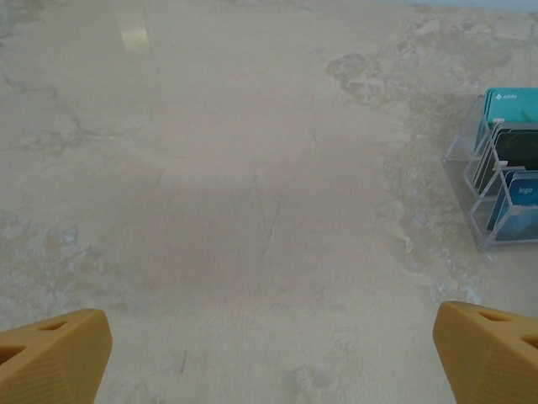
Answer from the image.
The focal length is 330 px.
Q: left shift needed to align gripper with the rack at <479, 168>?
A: no
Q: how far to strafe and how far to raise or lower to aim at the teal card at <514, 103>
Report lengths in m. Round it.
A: Shift it 0.21 m to the right and 0.02 m up.
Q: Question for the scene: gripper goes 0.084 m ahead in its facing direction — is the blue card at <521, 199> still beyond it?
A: yes
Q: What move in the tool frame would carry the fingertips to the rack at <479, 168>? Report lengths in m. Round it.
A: Using the gripper's own axes, the move from the fingertips to the rack at <479, 168> is 0.18 m to the right, 0.03 m down and 0.19 m forward.
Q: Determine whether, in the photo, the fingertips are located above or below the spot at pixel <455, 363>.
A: In the photo, the fingertips are above the spot at pixel <455, 363>.
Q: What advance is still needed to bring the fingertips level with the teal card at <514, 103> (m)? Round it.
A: About 0.22 m, forward only.
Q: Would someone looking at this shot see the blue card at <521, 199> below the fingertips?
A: No.
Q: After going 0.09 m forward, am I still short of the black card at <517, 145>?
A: yes
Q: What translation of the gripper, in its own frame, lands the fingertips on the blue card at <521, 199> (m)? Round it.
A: Using the gripper's own axes, the move from the fingertips to the blue card at <521, 199> is 0.20 m to the right, 0.04 m down and 0.17 m forward.
